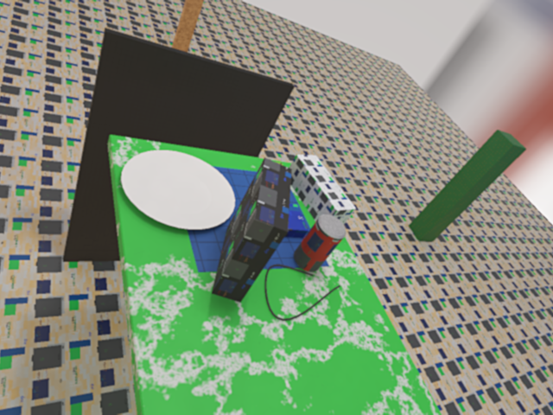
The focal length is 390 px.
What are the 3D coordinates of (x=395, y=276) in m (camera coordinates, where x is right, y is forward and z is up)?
(0.723, 2.349, -0.419)

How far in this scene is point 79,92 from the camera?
229.2 cm

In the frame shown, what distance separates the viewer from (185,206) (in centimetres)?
83.0

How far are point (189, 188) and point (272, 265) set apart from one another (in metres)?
0.250

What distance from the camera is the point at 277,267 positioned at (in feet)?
2.702

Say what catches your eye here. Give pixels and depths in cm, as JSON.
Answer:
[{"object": "plate", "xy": [178, 189], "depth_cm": 85.6}, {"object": "box", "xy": [254, 231], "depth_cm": 60.6}, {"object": "can", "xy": [319, 243], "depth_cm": 79.5}]

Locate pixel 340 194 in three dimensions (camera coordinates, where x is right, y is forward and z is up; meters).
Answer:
(0.164, 0.991, 0.034)

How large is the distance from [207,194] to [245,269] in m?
0.278

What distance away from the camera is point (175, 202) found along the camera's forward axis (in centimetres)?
82.6

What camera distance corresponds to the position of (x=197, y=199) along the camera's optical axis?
86.0 cm

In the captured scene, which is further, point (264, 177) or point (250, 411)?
point (264, 177)

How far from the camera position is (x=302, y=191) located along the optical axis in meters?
1.023

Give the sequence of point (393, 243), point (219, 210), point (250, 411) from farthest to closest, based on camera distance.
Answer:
point (393, 243)
point (219, 210)
point (250, 411)

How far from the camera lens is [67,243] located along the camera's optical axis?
4.840 ft

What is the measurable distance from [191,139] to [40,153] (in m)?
0.966

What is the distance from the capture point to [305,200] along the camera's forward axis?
1017 millimetres

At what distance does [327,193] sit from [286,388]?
0.477 metres

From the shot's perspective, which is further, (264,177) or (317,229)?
(317,229)
